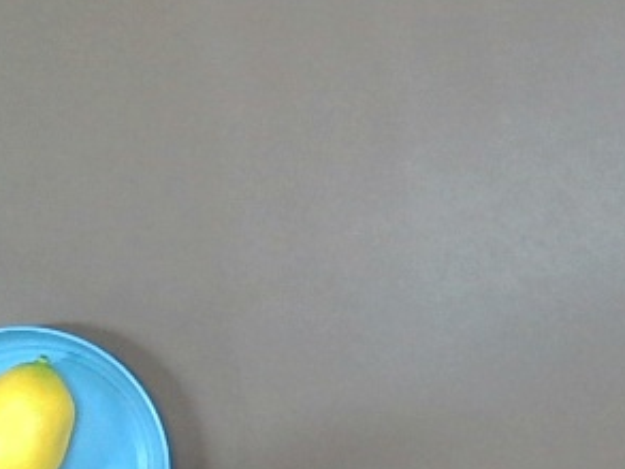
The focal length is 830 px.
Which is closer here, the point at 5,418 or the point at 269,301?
the point at 5,418

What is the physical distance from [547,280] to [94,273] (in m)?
0.319

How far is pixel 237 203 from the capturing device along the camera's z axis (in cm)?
60.0

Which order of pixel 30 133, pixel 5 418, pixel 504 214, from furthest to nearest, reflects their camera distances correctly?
pixel 30 133 → pixel 504 214 → pixel 5 418

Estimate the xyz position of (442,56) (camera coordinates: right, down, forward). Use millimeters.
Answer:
(93, -124, 594)

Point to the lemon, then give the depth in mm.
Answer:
(22, 429), 535 mm

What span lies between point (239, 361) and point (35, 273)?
15.7 cm

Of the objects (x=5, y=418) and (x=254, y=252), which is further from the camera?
(x=254, y=252)

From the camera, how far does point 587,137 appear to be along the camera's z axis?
22.66 inches

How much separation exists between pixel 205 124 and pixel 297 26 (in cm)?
9.4

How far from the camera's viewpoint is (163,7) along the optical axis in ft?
2.040

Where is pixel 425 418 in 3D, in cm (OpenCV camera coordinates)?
(7.9, 13.0, 56.7)

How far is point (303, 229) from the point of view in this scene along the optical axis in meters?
0.593

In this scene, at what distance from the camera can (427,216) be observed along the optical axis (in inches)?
22.95

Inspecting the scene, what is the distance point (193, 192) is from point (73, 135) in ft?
0.306

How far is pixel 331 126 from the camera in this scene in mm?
598

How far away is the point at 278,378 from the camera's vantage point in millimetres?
583

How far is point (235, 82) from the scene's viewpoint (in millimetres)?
610
